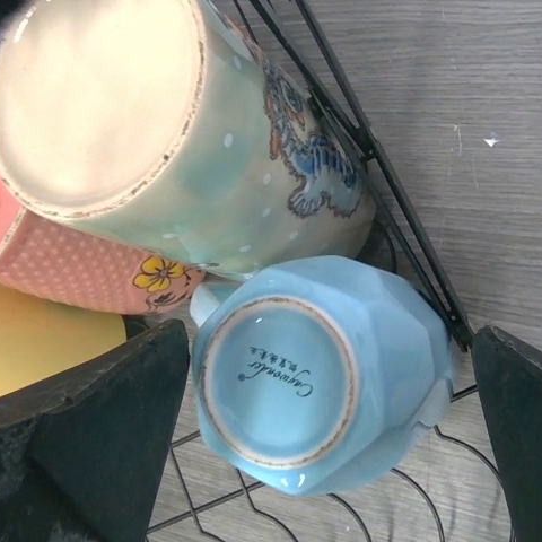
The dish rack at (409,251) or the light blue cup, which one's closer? The light blue cup.
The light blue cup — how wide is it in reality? About 8.1 centimeters.
